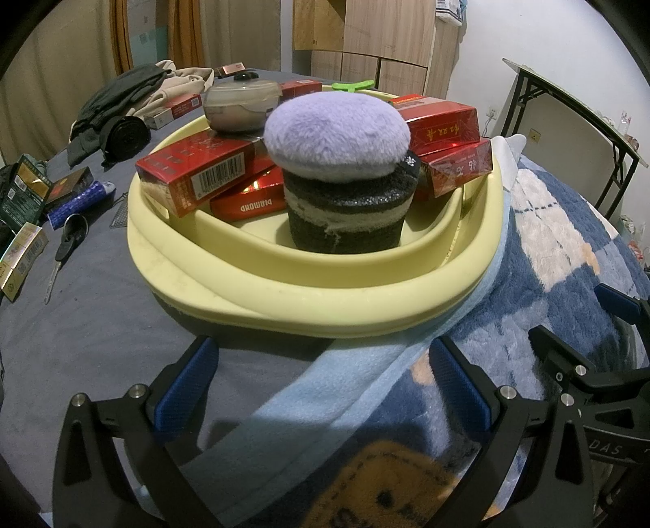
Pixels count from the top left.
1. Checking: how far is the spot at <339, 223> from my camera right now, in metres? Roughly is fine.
In camera coordinates, the spot at <339, 223> has a depth of 0.10 metres.
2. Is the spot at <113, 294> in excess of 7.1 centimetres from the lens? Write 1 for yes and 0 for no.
1
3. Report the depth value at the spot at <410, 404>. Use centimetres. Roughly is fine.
The spot at <410, 404> is at a depth of 9 centimetres.
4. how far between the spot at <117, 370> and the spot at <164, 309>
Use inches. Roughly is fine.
The direct distance between the spot at <117, 370> and the spot at <164, 309> works out to 2 inches.
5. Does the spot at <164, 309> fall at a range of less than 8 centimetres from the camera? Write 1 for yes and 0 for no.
0
